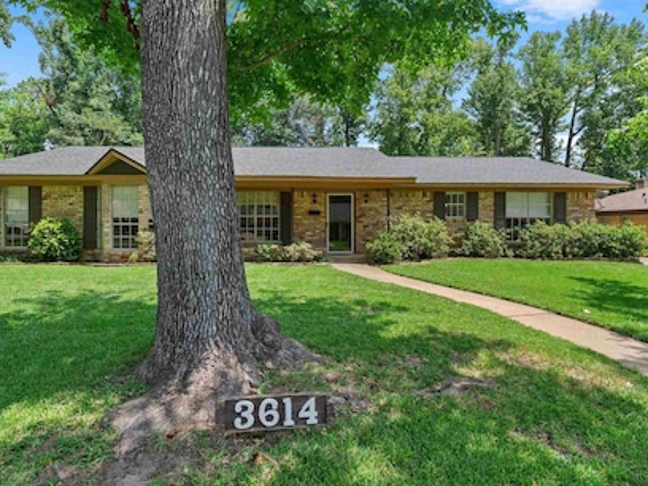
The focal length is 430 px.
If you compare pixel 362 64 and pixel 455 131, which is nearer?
pixel 362 64

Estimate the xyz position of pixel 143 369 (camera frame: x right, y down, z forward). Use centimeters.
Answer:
(-144, 100, 341)

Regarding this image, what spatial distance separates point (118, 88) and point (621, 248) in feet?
92.9

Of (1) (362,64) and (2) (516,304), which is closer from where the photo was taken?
(1) (362,64)

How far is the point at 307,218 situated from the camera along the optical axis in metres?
13.7

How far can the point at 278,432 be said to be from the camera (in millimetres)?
2786

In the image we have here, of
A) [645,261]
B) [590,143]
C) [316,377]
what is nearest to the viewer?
[316,377]

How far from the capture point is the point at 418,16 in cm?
438

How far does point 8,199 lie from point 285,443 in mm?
14082

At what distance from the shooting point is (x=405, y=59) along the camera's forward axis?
5.65 meters

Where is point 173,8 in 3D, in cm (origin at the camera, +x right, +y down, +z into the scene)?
(-108, -168, 300)

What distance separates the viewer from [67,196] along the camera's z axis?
41.7 ft

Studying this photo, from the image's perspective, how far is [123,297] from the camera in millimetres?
7169

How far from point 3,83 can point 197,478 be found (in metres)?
21.6

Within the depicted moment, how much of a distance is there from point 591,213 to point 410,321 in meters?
12.8

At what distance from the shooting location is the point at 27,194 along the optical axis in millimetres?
12748

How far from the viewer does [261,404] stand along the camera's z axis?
2.63 metres

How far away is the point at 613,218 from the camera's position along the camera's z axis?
72.2 feet

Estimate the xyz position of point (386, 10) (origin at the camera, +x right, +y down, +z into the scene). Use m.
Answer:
(0.62, -2.33, 4.31)

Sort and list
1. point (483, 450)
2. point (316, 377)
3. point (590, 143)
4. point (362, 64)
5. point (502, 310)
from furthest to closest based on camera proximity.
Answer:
1. point (590, 143)
2. point (502, 310)
3. point (362, 64)
4. point (316, 377)
5. point (483, 450)

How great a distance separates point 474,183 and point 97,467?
14260 mm

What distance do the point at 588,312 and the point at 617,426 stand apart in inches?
173

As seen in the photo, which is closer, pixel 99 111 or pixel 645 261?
pixel 645 261
